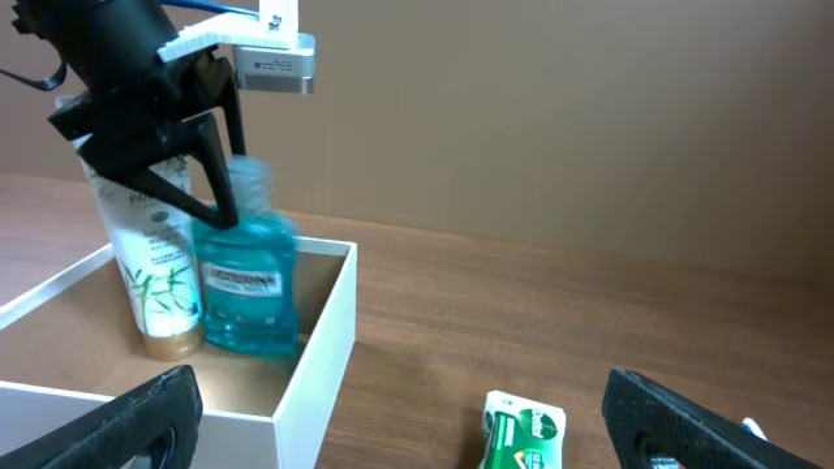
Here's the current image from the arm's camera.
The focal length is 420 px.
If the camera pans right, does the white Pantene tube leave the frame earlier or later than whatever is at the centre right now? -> earlier
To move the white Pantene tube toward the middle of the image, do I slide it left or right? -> right
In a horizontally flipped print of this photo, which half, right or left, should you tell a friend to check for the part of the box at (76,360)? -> right
